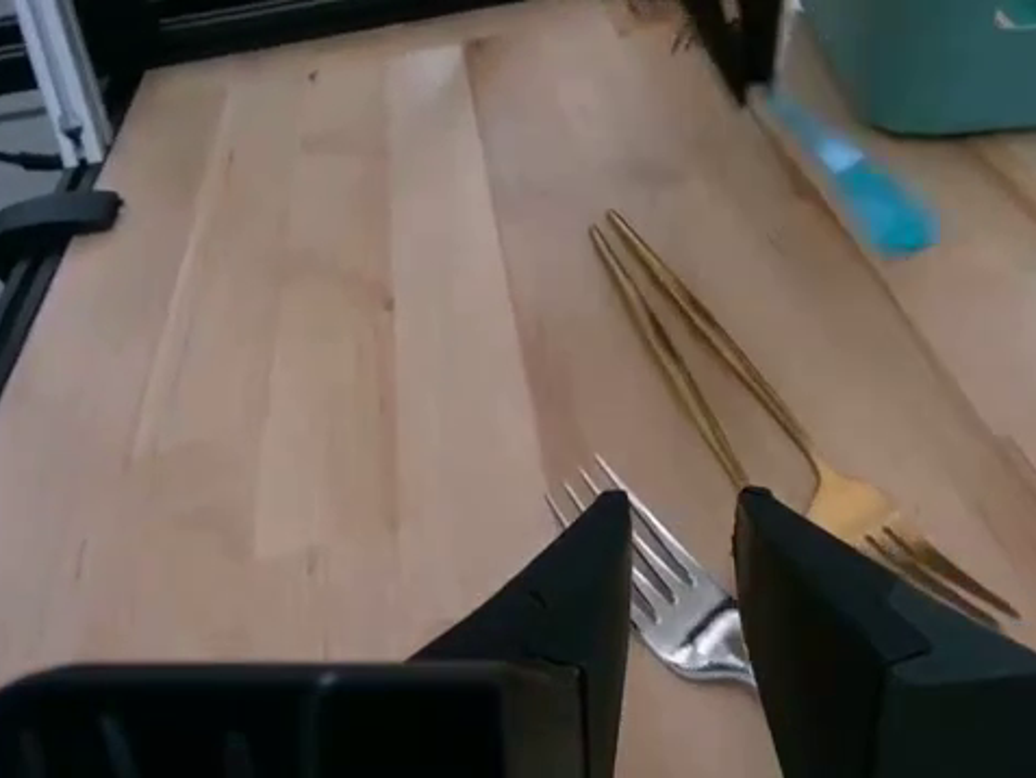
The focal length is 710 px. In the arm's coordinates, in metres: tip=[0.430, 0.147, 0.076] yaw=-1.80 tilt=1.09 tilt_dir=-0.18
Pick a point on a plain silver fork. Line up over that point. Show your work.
Plain silver fork: pixel (661, 609)
Going straight down, the gripper lands at: (700, 704)
Error right in the picture ≈ -0.009 m
Error up in the picture ≈ 0.024 m
Picture right, in the arm's axes = (cos(yaw), sin(yaw)) = (cos(-1.80), sin(-1.80)) = (-0.227, -0.974)
Picture up, in the arm's axes = (-sin(yaw), cos(yaw)) = (0.974, -0.227)
Move = error right × picture right + error up × picture up = -0.009 × (-0.227, -0.974) + 0.024 × (0.974, -0.227) = (0.025, 0.003) m
Goal = tip + move = (0.430, 0.147) + (0.025, 0.003) = (0.455, 0.150) m
Length of the move = √(0.025² + 0.003²) = 0.025 m
Lined up to begin with (within 0.02 m)? 0.025 ≥ 0.02, so no
